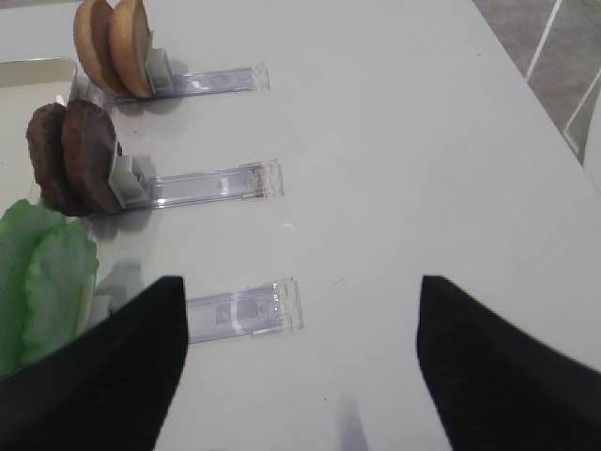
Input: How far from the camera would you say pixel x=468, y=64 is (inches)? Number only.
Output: 19.9
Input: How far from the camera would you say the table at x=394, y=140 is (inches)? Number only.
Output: 17.1
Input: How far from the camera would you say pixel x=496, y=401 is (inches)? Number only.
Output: 3.2
